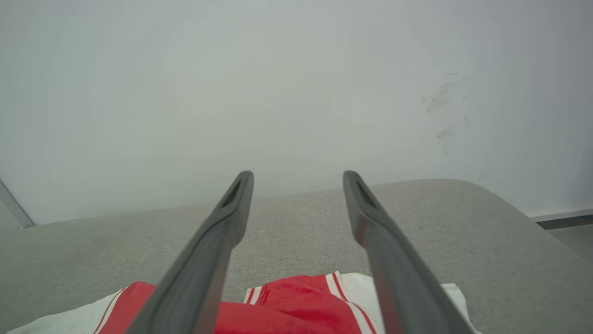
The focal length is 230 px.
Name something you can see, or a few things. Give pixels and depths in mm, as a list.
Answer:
- wall (296,92): 547 mm

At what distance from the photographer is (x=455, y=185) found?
415 millimetres

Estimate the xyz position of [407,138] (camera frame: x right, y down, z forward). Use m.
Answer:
(0.288, -0.066, 0.582)

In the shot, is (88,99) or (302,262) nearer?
(302,262)

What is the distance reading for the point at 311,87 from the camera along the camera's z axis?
54.2cm

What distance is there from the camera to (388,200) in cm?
38.8

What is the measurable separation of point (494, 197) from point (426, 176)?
250 mm

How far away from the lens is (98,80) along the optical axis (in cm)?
55.4

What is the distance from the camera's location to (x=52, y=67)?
54.4cm

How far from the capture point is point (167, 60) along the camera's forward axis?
53.0 cm

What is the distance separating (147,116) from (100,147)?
0.189 metres

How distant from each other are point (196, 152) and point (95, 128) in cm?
28.8

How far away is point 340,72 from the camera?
52.6cm

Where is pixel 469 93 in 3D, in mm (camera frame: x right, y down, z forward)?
(418, -171, 533)

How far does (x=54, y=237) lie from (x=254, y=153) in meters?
0.459

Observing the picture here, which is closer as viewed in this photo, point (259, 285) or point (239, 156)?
point (259, 285)

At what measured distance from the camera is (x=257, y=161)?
622 mm

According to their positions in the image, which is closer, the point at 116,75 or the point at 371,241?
the point at 371,241
